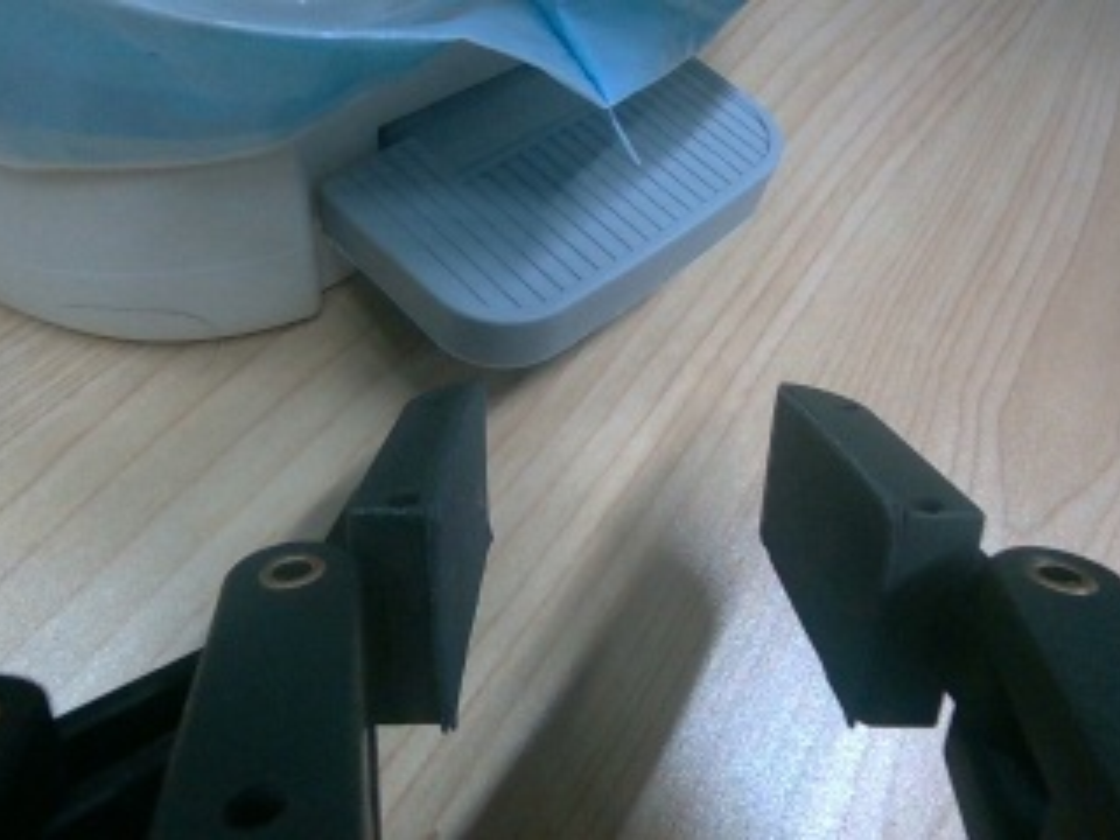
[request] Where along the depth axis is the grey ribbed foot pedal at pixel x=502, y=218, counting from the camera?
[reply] It's 10.4 centimeters away.
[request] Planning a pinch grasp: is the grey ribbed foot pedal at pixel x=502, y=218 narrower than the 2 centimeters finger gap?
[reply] no
